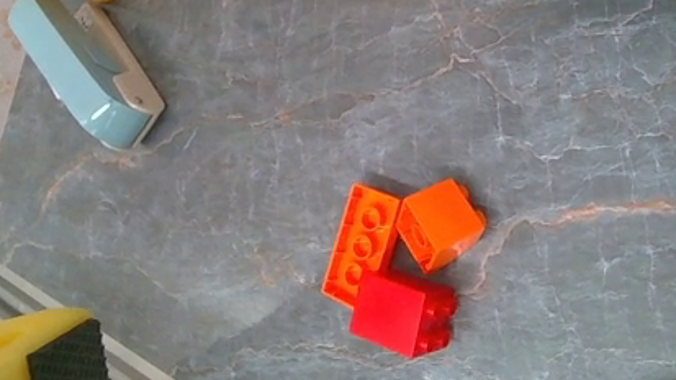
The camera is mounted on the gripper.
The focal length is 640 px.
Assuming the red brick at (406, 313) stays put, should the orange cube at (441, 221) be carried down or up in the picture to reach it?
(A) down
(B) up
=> (A) down
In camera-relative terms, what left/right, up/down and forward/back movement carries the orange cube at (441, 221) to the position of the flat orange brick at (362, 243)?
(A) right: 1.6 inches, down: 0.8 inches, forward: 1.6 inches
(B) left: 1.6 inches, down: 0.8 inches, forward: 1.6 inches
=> (B) left: 1.6 inches, down: 0.8 inches, forward: 1.6 inches
